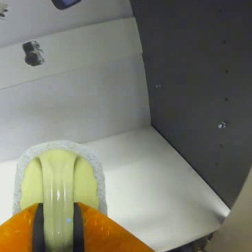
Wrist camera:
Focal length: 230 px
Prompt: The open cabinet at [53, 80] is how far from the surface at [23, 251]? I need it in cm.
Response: approximately 31.5 centimetres

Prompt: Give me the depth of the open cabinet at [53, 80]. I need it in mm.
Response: approximately 349 millimetres

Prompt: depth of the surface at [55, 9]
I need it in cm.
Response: approximately 29.8 centimetres

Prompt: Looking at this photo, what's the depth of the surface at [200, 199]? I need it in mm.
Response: approximately 275 millimetres

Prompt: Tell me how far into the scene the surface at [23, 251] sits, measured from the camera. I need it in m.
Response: approximately 0.083 metres

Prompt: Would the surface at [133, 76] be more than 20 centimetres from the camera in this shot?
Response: yes

